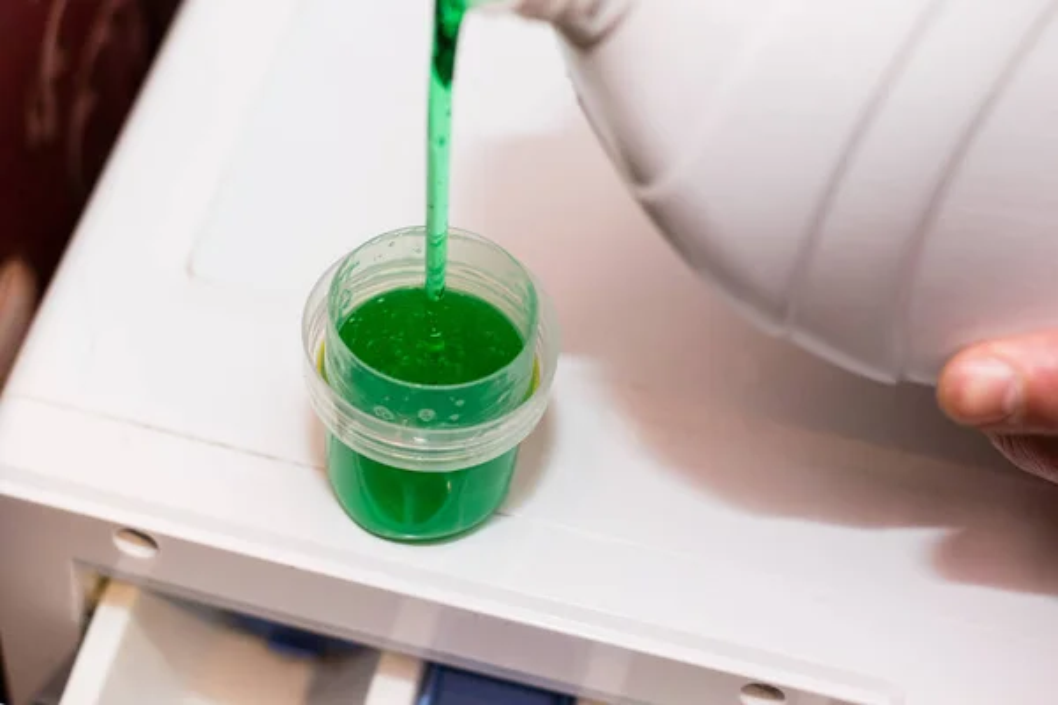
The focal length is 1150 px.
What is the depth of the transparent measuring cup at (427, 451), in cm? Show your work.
Endpoints: (419, 227), (419, 540)
True size ≈ 11.6 cm
Size in the image = 540 − 227 = 313 px
Depth = focal length × true size ÷ size in the image = 1150 × 11.6 ÷ 313 = 42.6 cm
